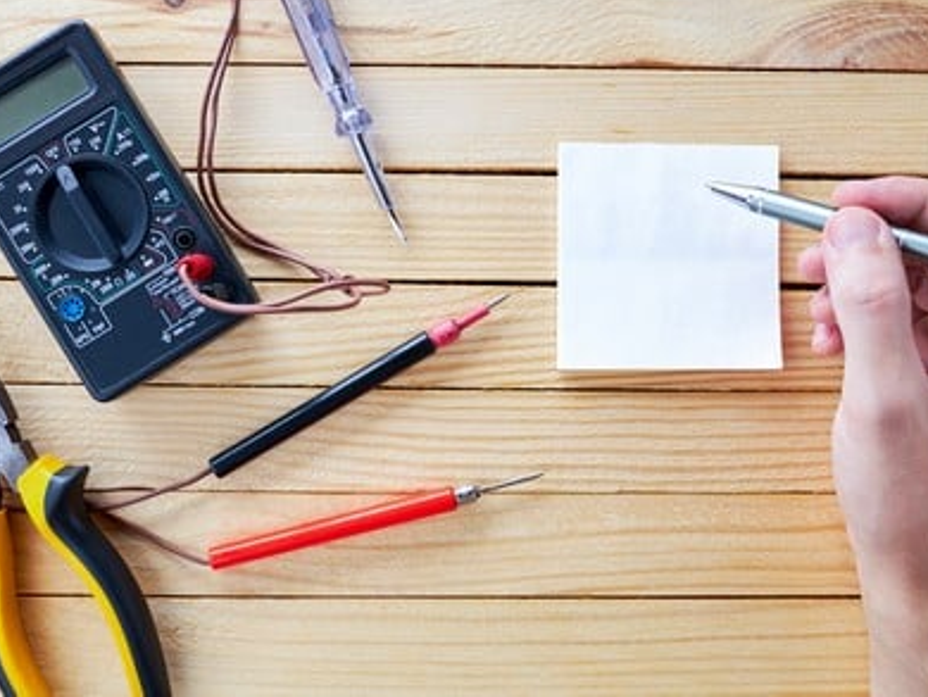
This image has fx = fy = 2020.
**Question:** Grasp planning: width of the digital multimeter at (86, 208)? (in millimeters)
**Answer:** 72

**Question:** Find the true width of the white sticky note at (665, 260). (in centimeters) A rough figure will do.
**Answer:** 10

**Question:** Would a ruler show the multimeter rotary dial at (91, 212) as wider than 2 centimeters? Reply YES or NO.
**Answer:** YES

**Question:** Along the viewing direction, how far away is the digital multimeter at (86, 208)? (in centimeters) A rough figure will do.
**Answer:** 75

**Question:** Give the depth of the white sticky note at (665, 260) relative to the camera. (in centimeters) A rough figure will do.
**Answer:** 78

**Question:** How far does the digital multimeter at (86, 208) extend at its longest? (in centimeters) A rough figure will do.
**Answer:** 13

